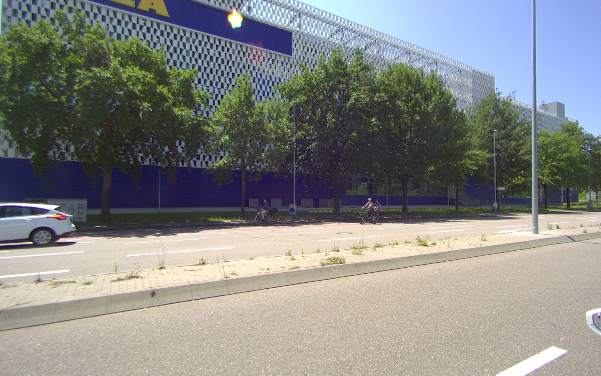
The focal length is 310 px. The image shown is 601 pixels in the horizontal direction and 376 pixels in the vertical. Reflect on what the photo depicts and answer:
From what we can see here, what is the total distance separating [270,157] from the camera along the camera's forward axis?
30.1 metres

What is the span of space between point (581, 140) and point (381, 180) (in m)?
43.0

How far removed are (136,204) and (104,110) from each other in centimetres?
1975

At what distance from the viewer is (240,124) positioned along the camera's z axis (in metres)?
28.3

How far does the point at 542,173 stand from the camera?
2042 inches

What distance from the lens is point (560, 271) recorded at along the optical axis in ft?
20.0

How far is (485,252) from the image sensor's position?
7.85 meters

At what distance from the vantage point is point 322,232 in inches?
551

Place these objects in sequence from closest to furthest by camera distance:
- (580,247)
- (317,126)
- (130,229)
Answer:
(580,247), (130,229), (317,126)

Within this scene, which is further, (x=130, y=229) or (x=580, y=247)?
(x=130, y=229)

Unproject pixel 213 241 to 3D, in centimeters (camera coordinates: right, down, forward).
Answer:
(-305, 169, 1059)

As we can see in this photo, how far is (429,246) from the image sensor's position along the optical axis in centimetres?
766

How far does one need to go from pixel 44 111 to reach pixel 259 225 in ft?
44.4

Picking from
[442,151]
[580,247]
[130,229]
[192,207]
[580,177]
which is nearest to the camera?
[580,247]

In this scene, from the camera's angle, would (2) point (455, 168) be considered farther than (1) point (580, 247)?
Yes

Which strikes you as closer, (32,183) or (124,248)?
(124,248)

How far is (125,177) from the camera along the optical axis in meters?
34.1

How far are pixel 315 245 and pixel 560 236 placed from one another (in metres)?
8.35

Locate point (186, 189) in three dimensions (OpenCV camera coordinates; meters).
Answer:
(-14.10, -0.09, 37.31)

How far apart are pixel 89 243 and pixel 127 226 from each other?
900 cm

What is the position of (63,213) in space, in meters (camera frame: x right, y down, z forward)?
(-8.64, 0.82, 11.12)

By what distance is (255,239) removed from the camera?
11176mm

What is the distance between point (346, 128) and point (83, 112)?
20622mm
